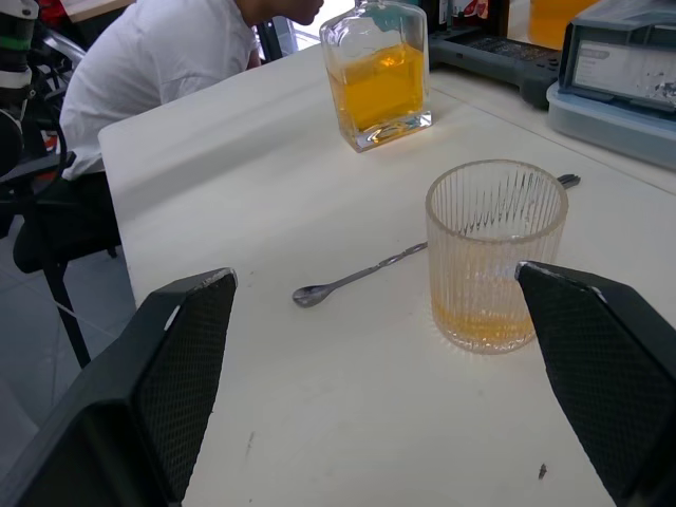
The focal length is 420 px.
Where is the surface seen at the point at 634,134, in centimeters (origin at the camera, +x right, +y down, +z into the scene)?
(24.0, -9.2, 33.2)

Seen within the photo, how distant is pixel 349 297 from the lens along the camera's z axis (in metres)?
0.297

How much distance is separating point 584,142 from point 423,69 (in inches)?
6.50

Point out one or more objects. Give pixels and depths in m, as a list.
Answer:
- white shirt [160, 54]: 0.795 m

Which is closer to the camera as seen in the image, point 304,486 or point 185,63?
point 304,486

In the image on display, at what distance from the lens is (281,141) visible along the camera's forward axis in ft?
1.571

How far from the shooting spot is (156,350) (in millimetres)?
63

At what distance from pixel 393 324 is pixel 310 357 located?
58mm

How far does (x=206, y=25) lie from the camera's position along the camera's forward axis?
77.6 centimetres

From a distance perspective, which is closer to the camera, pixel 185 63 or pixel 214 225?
pixel 214 225

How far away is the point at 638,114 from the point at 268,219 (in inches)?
12.63

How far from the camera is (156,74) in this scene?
0.832 m

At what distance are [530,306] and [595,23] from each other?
34.7cm

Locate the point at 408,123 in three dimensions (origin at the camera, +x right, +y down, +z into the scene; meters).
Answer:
(0.073, -0.131, 0.434)

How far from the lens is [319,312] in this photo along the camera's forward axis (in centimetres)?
29.0

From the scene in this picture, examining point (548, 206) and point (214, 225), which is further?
point (214, 225)

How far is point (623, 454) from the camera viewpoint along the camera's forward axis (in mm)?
68

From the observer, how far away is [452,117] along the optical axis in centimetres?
45.2
